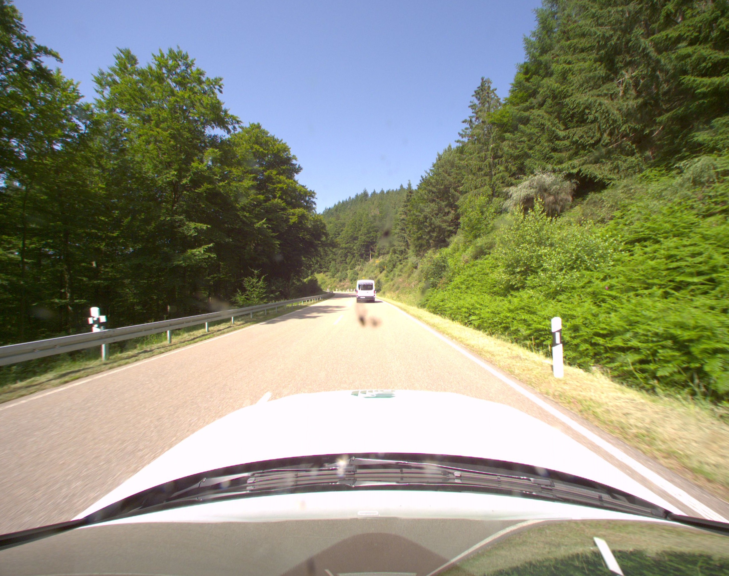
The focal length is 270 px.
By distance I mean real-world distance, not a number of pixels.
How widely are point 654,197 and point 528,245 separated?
4672 mm

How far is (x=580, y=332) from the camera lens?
6011 millimetres

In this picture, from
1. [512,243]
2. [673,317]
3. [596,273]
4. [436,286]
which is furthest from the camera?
[436,286]

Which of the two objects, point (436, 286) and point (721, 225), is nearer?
point (721, 225)

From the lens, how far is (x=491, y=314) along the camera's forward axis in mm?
10195

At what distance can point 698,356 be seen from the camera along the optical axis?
12.7 feet

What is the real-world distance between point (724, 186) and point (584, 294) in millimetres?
5200

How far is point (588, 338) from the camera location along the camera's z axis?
6.29 metres

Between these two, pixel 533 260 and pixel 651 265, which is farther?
pixel 533 260

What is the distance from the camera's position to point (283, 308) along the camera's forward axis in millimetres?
22814

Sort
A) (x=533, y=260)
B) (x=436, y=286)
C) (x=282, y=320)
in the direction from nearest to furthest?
(x=533, y=260)
(x=282, y=320)
(x=436, y=286)

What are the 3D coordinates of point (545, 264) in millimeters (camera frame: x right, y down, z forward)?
(6017, -732, 9318)

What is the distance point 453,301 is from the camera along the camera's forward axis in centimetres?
1586

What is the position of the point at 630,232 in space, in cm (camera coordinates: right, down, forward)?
(881, -180, 921)

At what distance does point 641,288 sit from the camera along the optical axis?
6.58 metres

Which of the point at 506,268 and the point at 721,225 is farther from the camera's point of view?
the point at 506,268

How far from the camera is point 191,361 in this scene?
6096 millimetres

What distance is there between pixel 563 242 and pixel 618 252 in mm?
1416

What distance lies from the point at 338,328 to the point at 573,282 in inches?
313

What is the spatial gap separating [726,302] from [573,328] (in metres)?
2.29

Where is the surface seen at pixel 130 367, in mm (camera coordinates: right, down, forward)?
(-5031, 1683, 5739)

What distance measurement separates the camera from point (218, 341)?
8464mm

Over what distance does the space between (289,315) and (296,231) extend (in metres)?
28.6
